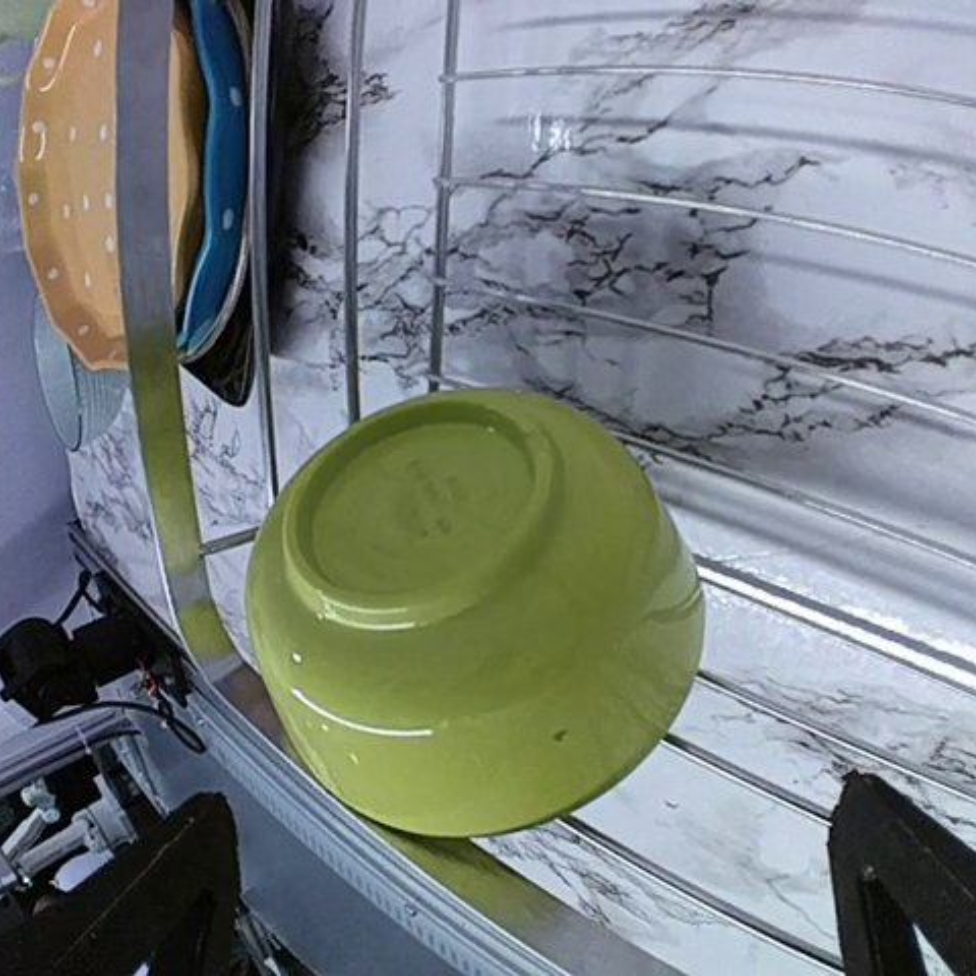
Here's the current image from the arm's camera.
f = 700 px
If a marble started at the blue plate at pixel (216, 35) and rolled straight toward the left edge of the photo, would it cross the photo's centre line? Return JSON. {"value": "no"}
Want the blue plate at pixel (216, 35) closer to the image centre? Push it from which side, right or left? Return JSON. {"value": "left"}
